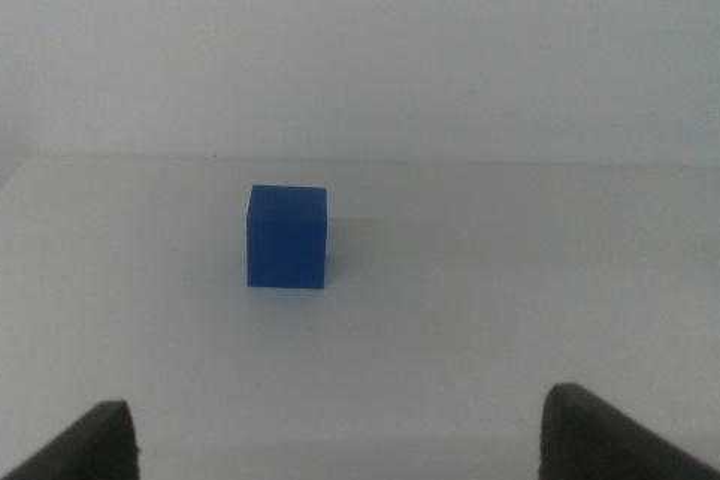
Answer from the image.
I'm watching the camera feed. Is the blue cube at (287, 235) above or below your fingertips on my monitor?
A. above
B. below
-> A
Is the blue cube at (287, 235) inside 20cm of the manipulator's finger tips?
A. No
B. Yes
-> A
